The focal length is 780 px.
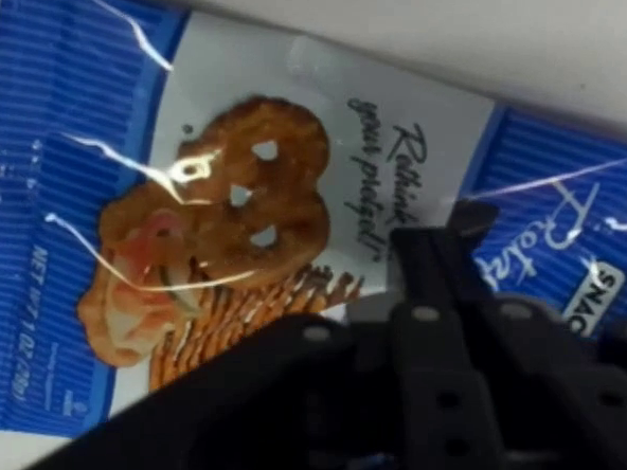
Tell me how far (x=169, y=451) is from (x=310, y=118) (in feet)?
0.318

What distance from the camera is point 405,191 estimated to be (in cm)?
18.1

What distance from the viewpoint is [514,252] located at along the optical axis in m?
0.190

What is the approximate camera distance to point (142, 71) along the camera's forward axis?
16.6 cm

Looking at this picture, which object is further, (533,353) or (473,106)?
(473,106)

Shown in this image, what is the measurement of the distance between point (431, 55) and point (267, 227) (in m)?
0.055

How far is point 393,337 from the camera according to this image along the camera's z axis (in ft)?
0.401

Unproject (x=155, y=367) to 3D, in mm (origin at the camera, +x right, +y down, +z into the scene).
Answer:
(-39, 33, 193)

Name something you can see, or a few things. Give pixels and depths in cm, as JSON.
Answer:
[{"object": "blue packet", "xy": [317, 151], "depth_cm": 17.7}]

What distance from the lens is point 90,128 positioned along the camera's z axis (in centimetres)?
17.1

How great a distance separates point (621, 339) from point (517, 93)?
0.265 ft

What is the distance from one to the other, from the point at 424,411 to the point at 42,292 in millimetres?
119

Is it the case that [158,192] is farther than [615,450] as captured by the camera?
Yes

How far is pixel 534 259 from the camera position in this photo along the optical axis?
19.2 cm

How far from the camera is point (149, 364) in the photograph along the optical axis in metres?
0.193

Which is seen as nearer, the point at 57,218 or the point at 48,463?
the point at 48,463

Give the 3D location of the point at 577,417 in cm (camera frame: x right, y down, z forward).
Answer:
(3.2, 2.2, 9.6)

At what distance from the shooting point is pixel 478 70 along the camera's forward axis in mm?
181
